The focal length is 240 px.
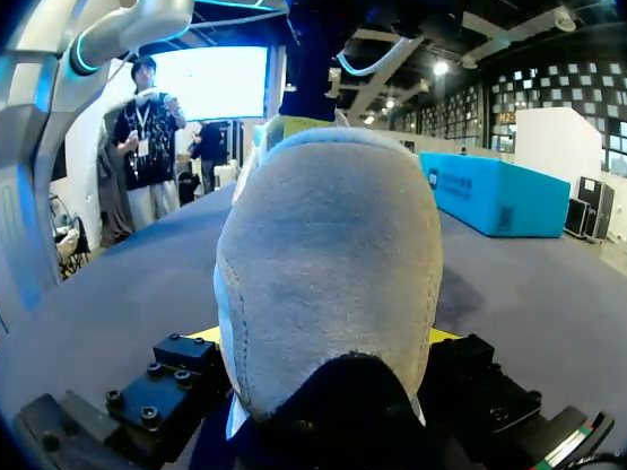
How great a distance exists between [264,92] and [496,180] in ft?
6.019

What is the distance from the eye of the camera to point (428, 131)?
5.763 m

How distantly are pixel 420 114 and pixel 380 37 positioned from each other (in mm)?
2628

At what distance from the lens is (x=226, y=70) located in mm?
1468

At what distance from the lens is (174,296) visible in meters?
0.188

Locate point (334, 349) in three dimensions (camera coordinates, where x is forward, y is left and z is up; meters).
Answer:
(0.053, -0.005, -0.028)

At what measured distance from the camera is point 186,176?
10.814 feet

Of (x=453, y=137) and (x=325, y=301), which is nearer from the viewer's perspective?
(x=325, y=301)

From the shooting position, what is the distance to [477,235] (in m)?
0.352

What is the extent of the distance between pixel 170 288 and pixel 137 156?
143.6cm

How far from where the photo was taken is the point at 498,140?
14.419 ft

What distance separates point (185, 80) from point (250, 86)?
0.548 meters

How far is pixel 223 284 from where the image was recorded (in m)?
0.063

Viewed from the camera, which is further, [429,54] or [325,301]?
[429,54]

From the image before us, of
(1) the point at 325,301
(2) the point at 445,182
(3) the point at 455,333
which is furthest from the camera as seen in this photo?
(2) the point at 445,182

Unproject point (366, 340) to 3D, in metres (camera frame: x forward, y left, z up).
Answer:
(0.055, -0.013, -0.027)

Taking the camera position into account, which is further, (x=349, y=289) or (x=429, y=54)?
(x=429, y=54)

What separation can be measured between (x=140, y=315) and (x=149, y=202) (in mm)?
1480

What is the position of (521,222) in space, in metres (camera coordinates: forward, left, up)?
(0.333, -0.405, 0.027)

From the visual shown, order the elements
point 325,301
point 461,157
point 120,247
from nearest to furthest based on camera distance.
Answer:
point 325,301, point 120,247, point 461,157

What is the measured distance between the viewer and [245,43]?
4.665 feet

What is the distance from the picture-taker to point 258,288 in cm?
5.9
